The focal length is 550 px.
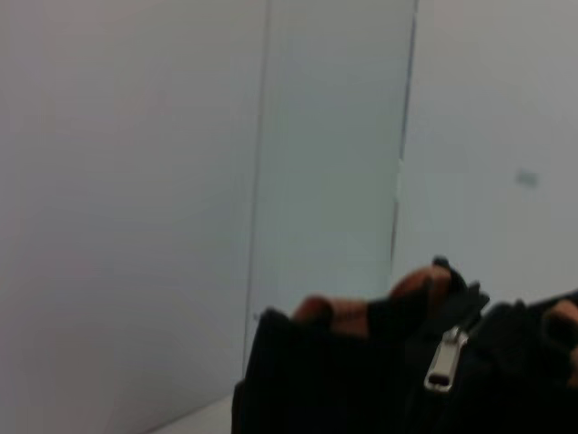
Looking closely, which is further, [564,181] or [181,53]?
[564,181]

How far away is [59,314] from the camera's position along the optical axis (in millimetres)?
462

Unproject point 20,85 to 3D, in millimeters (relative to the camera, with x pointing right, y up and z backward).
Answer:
(-199, 98, -414)

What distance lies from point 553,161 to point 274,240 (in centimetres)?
44.4

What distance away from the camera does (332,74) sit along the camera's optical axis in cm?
76.0

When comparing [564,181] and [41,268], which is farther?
[564,181]

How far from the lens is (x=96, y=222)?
484 millimetres

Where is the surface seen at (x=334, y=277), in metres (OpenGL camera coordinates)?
(0.068, -0.091, -0.827)

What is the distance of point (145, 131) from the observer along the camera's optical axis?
515mm

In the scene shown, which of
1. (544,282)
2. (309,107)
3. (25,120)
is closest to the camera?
(25,120)

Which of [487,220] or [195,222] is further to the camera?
[487,220]

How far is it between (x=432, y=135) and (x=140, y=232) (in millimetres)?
569

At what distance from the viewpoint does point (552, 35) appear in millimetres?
820

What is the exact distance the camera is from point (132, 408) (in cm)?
54.0

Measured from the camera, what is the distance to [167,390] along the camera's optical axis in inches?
22.63

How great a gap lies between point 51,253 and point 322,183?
1.339 ft

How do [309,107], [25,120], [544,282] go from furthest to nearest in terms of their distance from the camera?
[544,282] → [309,107] → [25,120]

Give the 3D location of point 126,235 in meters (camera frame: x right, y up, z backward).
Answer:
(-0.149, -0.017, -0.511)

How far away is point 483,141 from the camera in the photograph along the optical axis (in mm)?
881

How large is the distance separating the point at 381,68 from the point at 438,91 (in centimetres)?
11.1

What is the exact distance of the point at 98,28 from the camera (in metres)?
0.466

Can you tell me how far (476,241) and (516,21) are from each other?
33.9 cm

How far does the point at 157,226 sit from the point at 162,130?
0.303ft
